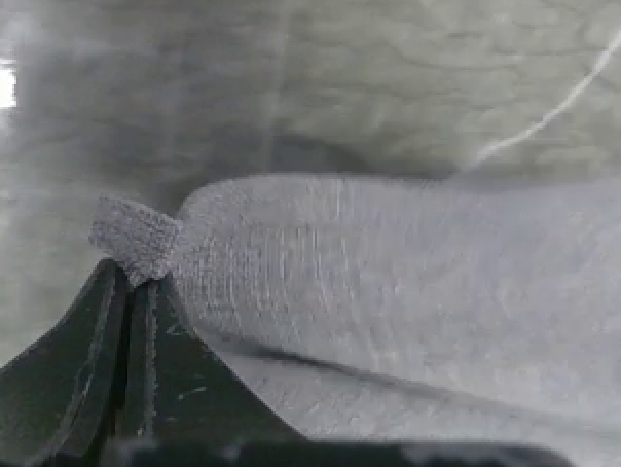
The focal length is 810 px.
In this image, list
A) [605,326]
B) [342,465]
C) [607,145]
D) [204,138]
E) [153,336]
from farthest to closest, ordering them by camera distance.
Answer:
1. [605,326]
2. [607,145]
3. [204,138]
4. [153,336]
5. [342,465]

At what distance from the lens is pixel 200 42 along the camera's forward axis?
17.3cm

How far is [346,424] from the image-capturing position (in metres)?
0.239

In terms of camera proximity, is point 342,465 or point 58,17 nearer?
point 342,465

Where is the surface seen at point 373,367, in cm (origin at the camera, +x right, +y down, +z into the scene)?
(1.7, 3.7, 23.5)

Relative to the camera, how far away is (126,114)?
0.177m

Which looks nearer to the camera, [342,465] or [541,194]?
[342,465]

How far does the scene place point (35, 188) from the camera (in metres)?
0.180

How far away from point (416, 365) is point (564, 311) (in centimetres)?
4.4

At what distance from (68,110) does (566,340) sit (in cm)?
15.5

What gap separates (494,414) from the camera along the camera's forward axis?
0.828 ft

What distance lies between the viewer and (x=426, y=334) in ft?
0.761

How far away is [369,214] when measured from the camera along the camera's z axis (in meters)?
0.208

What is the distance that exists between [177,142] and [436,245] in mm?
77

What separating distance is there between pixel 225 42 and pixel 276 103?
1.9cm

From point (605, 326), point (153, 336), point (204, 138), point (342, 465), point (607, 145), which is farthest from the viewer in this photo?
point (605, 326)

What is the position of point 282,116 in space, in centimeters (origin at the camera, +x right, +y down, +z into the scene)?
(-0.7, -2.7, 18.6)

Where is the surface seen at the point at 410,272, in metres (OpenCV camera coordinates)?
(0.025, 0.010, 0.222)

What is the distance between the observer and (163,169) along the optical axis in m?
0.186

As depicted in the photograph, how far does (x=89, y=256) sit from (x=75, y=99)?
0.134 feet

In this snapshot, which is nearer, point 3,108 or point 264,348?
point 3,108

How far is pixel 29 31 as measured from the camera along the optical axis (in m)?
0.163
